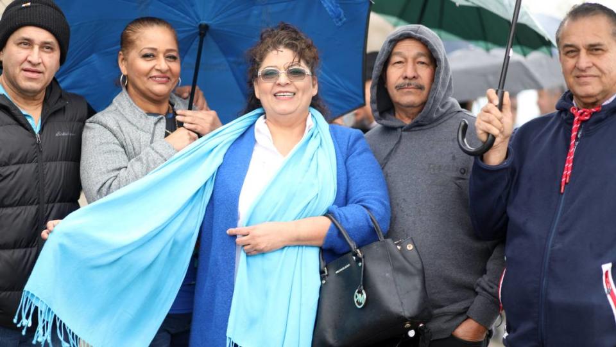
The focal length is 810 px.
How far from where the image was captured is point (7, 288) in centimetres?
371

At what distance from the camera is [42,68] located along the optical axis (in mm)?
3883

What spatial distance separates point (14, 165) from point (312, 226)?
141 centimetres

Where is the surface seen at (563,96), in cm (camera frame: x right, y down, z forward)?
(117, -35, 370)

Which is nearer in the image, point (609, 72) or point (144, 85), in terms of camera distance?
point (609, 72)

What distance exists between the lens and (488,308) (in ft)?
12.9

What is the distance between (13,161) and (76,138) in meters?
0.36

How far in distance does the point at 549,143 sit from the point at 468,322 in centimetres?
99

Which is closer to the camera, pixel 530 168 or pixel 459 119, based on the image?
pixel 530 168

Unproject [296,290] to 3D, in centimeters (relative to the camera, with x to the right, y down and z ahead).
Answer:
(-5, 52, 360)

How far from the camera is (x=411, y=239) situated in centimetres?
359

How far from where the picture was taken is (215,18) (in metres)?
4.40

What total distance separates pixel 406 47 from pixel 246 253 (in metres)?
1.45

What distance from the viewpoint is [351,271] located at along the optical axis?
357cm

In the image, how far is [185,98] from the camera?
4527 mm

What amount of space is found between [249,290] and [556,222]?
1360 mm

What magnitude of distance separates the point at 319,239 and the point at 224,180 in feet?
1.76

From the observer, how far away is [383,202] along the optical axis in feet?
12.5

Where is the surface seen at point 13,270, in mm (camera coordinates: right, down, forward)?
(-1352, 447, 3717)

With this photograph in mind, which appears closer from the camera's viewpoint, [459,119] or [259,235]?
[259,235]

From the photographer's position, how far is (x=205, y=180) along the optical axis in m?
3.78
